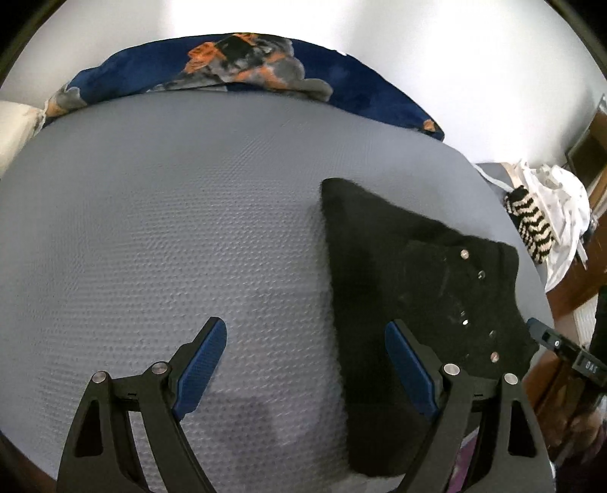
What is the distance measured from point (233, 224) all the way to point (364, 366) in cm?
15.4

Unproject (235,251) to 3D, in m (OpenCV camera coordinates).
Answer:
(-0.055, -0.005, 0.186)

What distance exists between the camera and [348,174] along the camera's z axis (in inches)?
11.30

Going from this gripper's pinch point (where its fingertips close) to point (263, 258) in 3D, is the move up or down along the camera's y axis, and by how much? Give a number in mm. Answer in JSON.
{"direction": "up", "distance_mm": 33}

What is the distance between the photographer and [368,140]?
14.41 inches

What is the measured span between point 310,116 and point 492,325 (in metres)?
0.406

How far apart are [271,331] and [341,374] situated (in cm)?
6.1

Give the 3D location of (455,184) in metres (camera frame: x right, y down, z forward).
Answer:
(0.318, -0.152, 0.398)

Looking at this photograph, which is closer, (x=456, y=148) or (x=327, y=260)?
(x=327, y=260)

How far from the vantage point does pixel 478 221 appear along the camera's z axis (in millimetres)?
353

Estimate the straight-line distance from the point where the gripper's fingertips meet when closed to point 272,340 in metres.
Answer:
0.041

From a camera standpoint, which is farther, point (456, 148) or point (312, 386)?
point (456, 148)

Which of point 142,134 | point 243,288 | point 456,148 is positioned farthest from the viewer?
point 456,148

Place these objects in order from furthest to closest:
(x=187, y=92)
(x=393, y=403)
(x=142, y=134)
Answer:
(x=187, y=92)
(x=142, y=134)
(x=393, y=403)

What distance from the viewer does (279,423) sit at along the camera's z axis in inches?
4.95

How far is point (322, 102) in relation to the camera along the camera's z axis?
41.2cm

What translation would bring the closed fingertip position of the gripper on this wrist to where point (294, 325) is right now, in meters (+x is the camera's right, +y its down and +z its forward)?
(-0.006, 0.016, 0.035)

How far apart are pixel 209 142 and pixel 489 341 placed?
383mm

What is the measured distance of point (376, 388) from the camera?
0.117 meters

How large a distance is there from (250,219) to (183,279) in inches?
3.18

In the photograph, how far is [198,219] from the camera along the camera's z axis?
0.627 ft

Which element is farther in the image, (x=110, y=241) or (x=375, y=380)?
(x=110, y=241)

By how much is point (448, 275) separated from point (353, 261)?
9.6 centimetres

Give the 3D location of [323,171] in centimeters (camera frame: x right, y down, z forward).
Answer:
(2.5, -10.4, 27.4)

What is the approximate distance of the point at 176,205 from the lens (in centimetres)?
19.2

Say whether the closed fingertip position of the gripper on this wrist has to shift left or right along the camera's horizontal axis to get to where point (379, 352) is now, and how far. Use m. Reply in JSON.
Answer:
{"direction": "right", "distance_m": 0.045}

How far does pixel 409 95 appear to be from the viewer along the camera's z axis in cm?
47.3
